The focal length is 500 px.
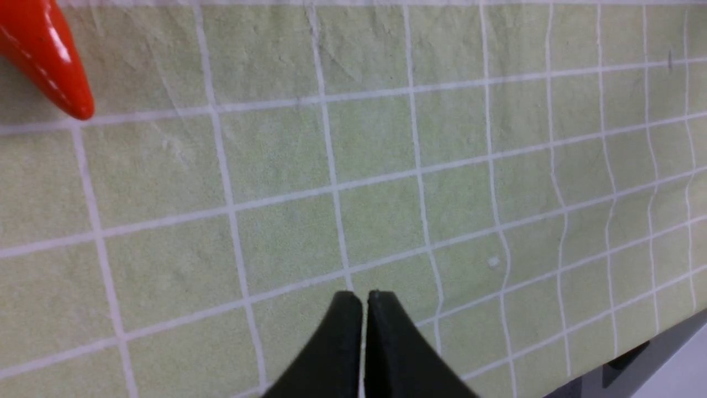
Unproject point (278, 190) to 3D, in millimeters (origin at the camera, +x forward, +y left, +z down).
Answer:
(210, 33, -6)

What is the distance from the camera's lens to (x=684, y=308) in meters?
0.379

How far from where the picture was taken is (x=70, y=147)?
17.3 centimetres

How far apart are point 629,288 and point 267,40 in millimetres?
289

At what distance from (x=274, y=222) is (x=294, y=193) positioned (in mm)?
15

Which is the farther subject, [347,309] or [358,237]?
[358,237]

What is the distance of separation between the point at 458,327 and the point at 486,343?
24mm

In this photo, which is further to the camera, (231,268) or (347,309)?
(231,268)

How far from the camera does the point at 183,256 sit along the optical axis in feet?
0.636

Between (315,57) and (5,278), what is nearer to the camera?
(5,278)

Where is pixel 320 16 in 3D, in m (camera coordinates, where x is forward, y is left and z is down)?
(0.213, 0.015, -0.080)

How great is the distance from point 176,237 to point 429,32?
15.0 cm

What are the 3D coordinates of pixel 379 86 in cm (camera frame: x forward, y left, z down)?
(23.0, -1.1, -5.5)

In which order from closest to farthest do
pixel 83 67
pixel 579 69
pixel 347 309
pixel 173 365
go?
pixel 347 309
pixel 83 67
pixel 173 365
pixel 579 69

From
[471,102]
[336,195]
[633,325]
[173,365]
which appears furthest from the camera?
[633,325]

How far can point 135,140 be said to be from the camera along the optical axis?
182 millimetres

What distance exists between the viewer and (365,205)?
0.232 m

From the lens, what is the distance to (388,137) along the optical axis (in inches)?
9.24

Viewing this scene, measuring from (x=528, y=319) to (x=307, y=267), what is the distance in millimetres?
149

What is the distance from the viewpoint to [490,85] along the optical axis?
263 millimetres

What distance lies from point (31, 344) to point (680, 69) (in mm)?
411

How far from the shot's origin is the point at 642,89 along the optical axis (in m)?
0.331

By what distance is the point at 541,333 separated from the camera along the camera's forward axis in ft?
0.986
